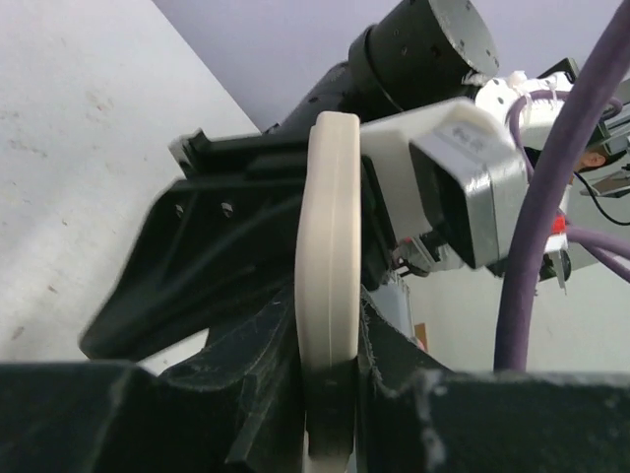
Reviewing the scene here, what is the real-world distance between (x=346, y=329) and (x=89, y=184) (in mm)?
395

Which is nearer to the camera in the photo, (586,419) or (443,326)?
(586,419)

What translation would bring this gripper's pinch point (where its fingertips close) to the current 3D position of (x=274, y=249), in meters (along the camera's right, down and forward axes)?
(-0.020, -0.014, 0.017)

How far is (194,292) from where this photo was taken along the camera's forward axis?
0.172m

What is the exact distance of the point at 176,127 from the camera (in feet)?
1.831

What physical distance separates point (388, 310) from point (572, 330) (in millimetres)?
1934

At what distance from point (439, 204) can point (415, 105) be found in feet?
0.242

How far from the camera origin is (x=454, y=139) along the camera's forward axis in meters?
0.145

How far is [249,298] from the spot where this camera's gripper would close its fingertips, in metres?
0.042

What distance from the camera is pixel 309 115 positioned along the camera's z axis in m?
0.220

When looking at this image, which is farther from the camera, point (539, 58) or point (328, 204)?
point (539, 58)

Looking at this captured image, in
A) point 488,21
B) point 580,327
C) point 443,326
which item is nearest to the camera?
point 488,21

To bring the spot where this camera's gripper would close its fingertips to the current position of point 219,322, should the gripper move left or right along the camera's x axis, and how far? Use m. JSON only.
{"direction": "left", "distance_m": 0.044}

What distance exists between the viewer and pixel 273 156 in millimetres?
185

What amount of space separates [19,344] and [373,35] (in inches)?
12.16

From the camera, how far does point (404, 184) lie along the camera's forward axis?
170 millimetres

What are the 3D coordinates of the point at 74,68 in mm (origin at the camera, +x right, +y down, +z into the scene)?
(-246, -172, 452)

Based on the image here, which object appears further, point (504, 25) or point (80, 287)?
point (504, 25)

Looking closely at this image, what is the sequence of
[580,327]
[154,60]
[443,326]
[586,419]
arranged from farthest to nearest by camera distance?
[443,326], [580,327], [154,60], [586,419]

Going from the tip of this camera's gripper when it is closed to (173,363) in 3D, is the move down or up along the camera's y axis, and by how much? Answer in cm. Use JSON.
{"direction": "down", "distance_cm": 10.0}

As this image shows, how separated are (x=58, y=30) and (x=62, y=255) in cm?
25.4

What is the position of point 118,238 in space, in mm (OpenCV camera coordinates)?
(-184, 2, 413)

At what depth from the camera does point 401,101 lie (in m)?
0.208

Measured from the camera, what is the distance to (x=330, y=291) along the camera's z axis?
0.084 meters

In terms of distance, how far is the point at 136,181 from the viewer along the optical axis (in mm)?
462

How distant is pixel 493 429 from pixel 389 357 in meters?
0.052

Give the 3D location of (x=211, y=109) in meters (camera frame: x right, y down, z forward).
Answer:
(-0.153, -0.188, 0.647)
